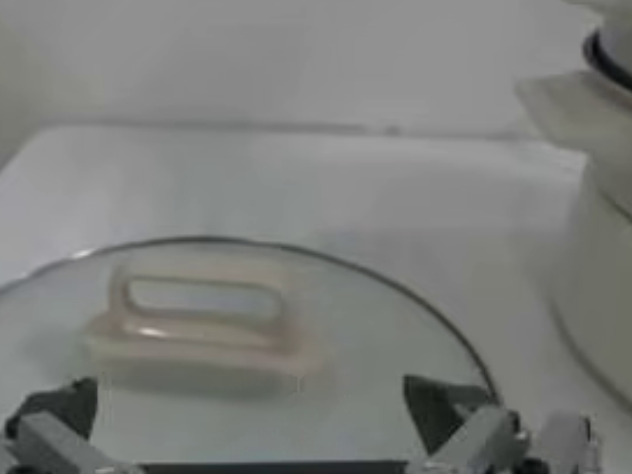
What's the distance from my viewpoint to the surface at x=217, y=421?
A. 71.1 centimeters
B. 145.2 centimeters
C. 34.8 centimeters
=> C. 34.8 centimeters
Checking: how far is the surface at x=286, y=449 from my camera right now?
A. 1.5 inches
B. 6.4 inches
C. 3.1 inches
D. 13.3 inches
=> D. 13.3 inches
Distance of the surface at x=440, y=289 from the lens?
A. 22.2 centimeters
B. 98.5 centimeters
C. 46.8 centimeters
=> C. 46.8 centimeters
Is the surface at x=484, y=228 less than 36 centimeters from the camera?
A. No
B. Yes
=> A. No
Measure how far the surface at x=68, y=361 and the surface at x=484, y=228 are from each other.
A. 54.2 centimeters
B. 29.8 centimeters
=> B. 29.8 centimeters
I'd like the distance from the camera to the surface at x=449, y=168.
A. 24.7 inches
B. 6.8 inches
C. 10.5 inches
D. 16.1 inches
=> A. 24.7 inches
